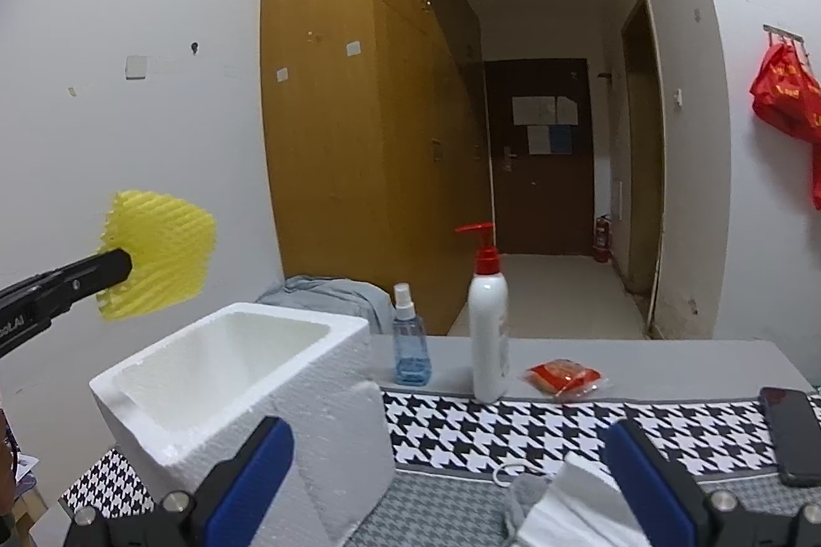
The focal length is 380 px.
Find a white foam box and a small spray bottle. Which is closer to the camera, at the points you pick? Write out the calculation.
White foam box: pixel (179, 405), depth ≈ 26.6 cm
Small spray bottle: pixel (408, 327), depth ≈ 45.8 cm
Depths: 26.6 < 45.8
Answer: white foam box
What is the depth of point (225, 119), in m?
1.201
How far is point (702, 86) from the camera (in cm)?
103.9
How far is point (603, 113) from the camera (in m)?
3.150
